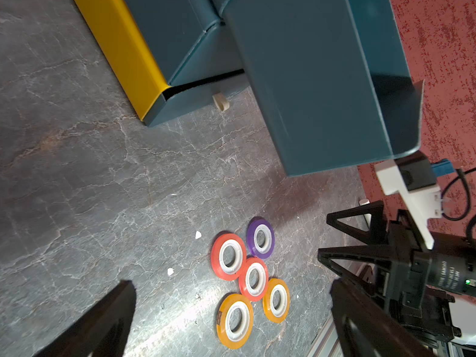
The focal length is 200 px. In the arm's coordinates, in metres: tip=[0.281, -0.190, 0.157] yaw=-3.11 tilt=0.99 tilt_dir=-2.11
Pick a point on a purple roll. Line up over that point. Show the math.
Purple roll: pixel (260, 225)
Going straight down, the gripper lands at: (139, 265)
Offset right in the picture ≈ 0.171 m
Offset up in the picture ≈ 0.045 m
Picture right, in the arm's axes = (cos(yaw), sin(yaw)) = (cos(-3.11), sin(-3.11)) = (-1.000, -0.032)
Picture up, in the arm's axes = (-sin(yaw), cos(yaw)) = (0.032, -1.000)
Move = offset right × picture right + offset up × picture up = 0.171 × (-1.000, -0.032) + 0.045 × (0.032, -1.000) = (-0.170, -0.050) m
Goal = tip + move = (0.281, -0.190) + (-0.170, -0.050) = (0.111, -0.240) m
Length of the move = √((-0.170)² + (-0.050)²) = 0.177 m
Lined up before the move (within 0.02 m)? 0.177 ≥ 0.02, so no
